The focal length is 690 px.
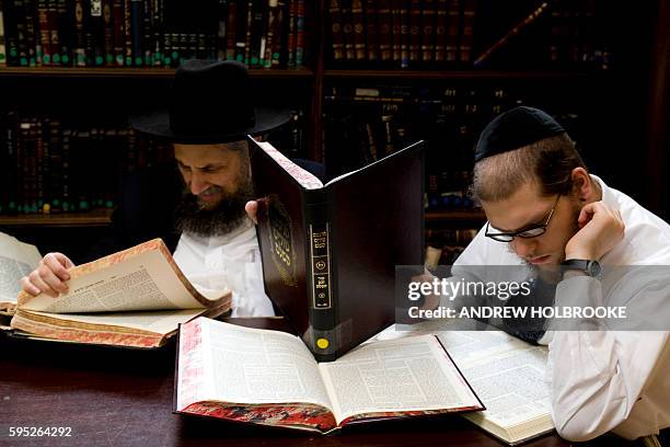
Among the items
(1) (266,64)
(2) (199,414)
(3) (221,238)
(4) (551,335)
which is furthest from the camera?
(1) (266,64)

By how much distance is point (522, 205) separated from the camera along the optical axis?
1302 mm

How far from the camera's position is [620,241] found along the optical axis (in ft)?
4.18

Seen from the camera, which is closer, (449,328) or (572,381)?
(572,381)

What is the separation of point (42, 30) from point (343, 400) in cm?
179

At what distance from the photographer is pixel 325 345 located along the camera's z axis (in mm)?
1194

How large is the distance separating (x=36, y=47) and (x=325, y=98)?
986 millimetres

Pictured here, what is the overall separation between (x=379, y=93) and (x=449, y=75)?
0.26 metres

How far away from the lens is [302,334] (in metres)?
1.27

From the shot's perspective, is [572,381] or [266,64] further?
[266,64]

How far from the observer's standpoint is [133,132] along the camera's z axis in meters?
2.47

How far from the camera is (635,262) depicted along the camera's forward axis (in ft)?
4.14

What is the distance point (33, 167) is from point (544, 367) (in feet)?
6.28

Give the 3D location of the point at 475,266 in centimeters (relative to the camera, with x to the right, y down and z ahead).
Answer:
(36, 11, 176)

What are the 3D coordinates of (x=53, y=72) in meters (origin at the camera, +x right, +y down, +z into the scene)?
(-0.93, -0.49, 2.26)

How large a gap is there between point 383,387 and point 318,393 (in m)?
0.12

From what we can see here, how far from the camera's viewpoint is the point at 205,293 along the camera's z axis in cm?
141

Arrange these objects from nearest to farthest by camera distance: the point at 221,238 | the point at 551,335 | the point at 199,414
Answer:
the point at 199,414, the point at 551,335, the point at 221,238

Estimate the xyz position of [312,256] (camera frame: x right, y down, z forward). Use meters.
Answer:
(-0.04, 0.06, 1.15)

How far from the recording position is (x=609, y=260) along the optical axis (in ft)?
4.23

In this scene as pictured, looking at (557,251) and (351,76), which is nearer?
(557,251)

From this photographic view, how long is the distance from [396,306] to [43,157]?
1593mm

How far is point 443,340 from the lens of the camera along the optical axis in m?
1.31
